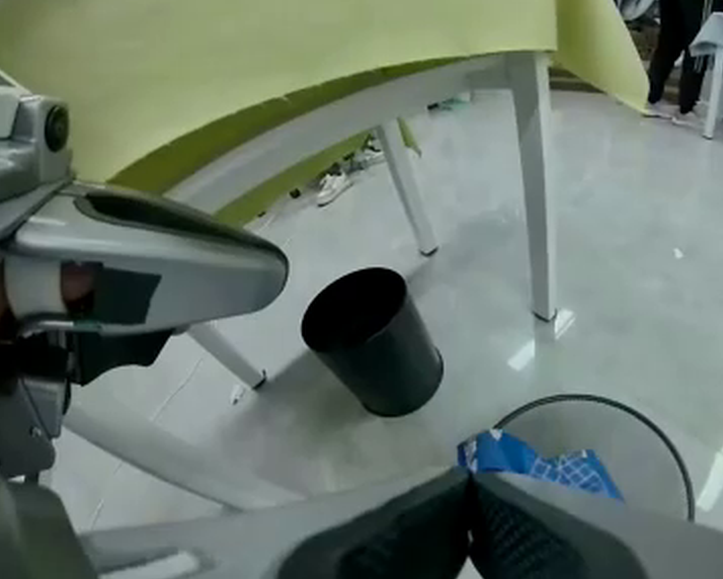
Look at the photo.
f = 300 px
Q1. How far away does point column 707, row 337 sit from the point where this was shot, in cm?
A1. 38.0 cm

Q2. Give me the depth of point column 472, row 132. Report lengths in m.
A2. 1.997 m

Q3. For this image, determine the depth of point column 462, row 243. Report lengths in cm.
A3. 101.3 cm

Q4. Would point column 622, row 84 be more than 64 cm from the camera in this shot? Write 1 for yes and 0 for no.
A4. 0

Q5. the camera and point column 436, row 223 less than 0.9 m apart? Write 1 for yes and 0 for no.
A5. 0

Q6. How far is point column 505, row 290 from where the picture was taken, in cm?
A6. 76.8 cm

